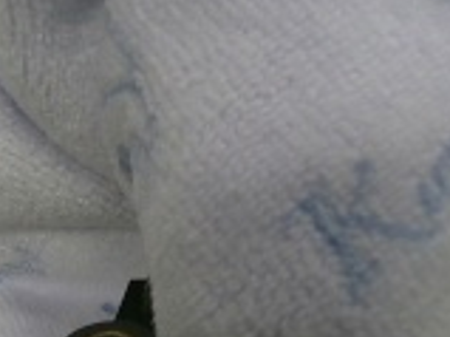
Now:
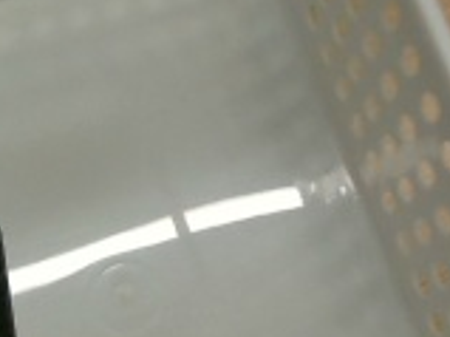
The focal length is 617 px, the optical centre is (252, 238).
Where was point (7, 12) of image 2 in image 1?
out of view
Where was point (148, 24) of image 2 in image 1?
out of view
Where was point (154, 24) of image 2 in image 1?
out of view
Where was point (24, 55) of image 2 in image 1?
out of view
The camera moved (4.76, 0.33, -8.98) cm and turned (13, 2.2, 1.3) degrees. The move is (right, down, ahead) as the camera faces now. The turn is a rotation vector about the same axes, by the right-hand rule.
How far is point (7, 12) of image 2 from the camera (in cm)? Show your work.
Match in image 1: out of view, so can't triangulate
Depth ≈ 23.6 cm
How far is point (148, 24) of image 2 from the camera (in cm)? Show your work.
Match in image 1: out of view, so can't triangulate
Depth ≈ 24.1 cm
